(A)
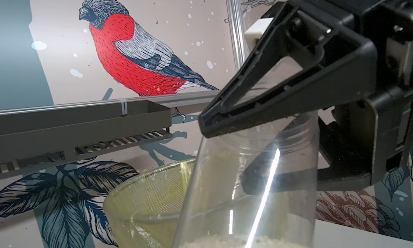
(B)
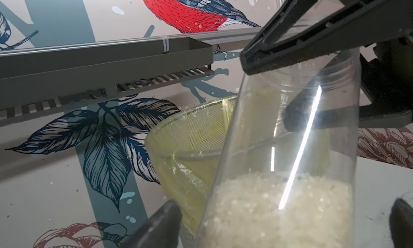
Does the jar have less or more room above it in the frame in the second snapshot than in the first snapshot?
Less
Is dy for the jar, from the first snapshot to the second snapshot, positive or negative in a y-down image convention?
Negative
